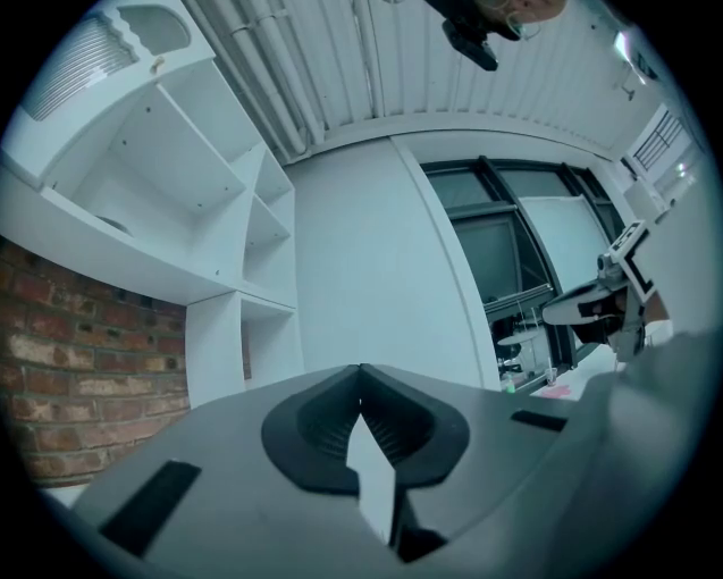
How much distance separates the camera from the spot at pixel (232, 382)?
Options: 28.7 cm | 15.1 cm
28.7 cm
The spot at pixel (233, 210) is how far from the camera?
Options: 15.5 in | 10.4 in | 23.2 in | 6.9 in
15.5 in
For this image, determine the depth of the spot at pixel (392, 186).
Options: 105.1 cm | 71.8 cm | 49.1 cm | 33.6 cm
105.1 cm
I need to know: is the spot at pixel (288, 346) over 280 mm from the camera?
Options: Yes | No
Yes
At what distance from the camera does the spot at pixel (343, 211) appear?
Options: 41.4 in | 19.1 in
41.4 in
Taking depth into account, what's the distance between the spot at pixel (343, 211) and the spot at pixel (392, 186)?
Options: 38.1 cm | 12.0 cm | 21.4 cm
38.1 cm
